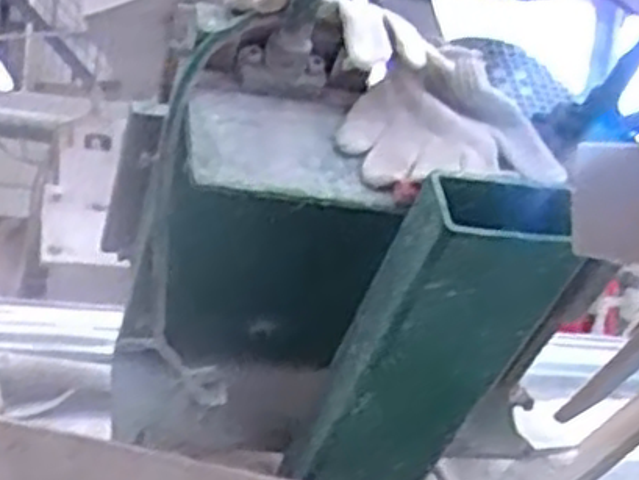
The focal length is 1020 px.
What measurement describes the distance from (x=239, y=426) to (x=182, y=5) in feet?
3.015

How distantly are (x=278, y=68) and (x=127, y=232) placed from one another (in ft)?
0.674

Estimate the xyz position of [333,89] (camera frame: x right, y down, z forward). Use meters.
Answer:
(0.009, -0.099, 0.673)

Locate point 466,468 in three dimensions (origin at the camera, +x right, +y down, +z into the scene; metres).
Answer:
(0.150, 0.232, 1.044)

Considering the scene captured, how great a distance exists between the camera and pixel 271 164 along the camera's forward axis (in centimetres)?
62.2

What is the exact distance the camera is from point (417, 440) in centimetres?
76.3

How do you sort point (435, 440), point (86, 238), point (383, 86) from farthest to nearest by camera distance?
1. point (86, 238)
2. point (435, 440)
3. point (383, 86)

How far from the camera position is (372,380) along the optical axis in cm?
68.6

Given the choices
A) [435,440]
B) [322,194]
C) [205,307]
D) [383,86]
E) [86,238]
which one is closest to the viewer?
[322,194]

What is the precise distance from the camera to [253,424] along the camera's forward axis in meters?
0.864

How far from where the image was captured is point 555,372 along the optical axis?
4.158 feet

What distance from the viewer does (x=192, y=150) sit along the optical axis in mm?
617

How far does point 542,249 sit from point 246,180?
0.180m

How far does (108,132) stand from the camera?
1.760 metres

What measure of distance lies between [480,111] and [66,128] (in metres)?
1.245

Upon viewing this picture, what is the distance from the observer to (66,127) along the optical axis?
5.925ft

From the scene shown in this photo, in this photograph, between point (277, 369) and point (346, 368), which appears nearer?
point (346, 368)

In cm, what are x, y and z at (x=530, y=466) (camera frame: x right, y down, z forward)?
(23.8, 25.5, 115.5)

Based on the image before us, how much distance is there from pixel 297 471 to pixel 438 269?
0.247 metres

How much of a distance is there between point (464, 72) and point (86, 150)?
1.183 meters

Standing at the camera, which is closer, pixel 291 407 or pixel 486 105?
pixel 486 105

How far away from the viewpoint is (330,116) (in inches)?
26.07

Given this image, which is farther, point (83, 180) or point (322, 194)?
point (83, 180)
